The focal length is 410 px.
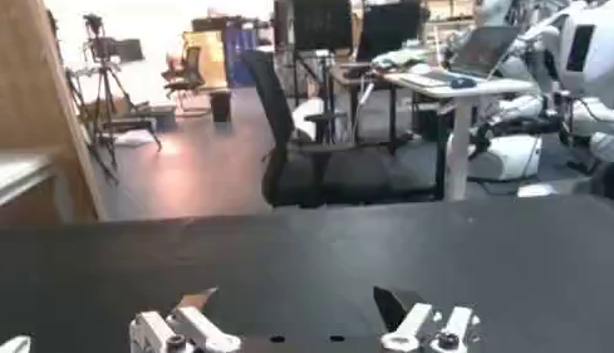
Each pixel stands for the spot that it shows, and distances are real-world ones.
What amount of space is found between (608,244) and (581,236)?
0.03 m

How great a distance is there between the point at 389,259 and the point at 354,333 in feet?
0.47

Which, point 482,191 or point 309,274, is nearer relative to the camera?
point 309,274

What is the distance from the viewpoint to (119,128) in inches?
193.89

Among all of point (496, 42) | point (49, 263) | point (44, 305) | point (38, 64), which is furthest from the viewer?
point (496, 42)

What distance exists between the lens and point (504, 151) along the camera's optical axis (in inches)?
103.81

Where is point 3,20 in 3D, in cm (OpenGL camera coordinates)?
(-95.7, 49.1, -123.8)

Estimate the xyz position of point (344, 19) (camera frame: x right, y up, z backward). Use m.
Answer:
(0.205, 0.870, -2.338)

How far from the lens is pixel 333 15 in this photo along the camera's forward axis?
2.35 m

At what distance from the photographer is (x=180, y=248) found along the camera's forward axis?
0.56 m

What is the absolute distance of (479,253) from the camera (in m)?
0.51

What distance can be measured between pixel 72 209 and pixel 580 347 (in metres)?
1.33

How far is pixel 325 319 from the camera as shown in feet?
1.34

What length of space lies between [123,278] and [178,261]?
71 millimetres

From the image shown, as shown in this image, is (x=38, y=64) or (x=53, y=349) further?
(x=38, y=64)

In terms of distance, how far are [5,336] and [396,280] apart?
0.43 metres

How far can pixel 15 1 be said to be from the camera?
1.23 m

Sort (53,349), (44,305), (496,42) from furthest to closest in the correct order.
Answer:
1. (496,42)
2. (44,305)
3. (53,349)

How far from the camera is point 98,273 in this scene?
515 mm

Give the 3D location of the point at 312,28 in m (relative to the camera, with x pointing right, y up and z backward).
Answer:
(0.024, 0.847, -2.399)

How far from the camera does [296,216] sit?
63.6cm

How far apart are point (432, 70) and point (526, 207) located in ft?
5.10

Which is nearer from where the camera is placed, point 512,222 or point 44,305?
point 44,305
